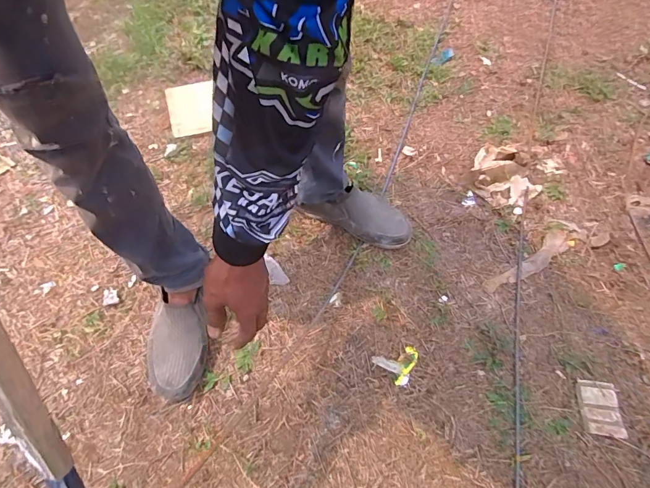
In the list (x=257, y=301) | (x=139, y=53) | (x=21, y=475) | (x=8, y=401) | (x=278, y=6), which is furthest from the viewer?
(x=139, y=53)

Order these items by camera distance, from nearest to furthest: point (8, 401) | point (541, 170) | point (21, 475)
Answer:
1. point (8, 401)
2. point (21, 475)
3. point (541, 170)

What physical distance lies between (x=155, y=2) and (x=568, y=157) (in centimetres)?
135.7

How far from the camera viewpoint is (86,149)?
0.43 meters

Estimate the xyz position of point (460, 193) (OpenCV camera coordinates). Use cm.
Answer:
(30.9, -11.5, 89.5)

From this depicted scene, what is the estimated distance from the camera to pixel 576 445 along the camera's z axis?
0.60m

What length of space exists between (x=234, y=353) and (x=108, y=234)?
0.960 ft

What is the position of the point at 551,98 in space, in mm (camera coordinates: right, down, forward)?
(604, -388, 1046)

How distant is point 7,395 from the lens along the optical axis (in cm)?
28.3

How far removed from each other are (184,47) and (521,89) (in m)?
0.99

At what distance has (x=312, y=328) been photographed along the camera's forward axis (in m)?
0.73

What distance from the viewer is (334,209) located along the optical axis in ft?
2.61

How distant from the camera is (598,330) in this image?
690mm

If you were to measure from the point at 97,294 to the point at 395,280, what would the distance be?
0.58m

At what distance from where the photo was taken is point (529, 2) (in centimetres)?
130.5

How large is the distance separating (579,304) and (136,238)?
767 mm

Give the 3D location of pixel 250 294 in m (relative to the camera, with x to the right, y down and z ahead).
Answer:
(-0.083, 0.057, 0.441)

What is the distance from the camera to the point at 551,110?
3.318 ft

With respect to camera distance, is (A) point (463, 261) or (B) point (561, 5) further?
(B) point (561, 5)

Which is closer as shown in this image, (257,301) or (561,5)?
(257,301)

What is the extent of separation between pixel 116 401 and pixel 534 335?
72.9 cm

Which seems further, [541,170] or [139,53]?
[139,53]

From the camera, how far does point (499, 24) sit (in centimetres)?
124.3
